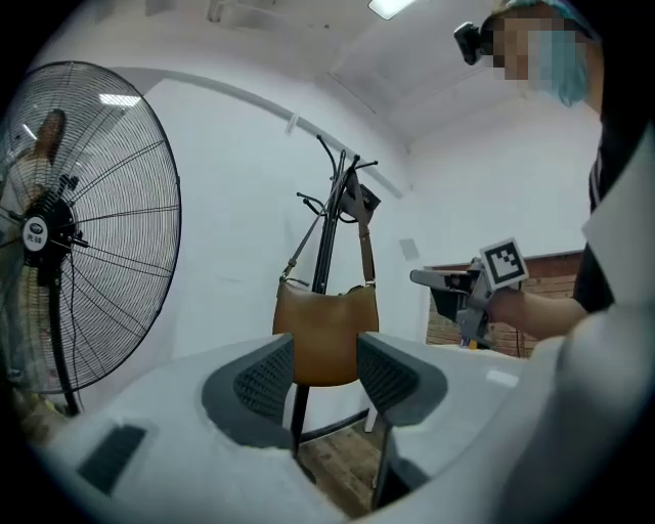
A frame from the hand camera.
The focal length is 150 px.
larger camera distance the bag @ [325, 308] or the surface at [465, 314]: the bag @ [325, 308]
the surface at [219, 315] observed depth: 22.2 inches
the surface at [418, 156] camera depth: 62.6 inches
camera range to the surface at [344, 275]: 38.3 inches
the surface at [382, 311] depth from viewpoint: 45.8 inches
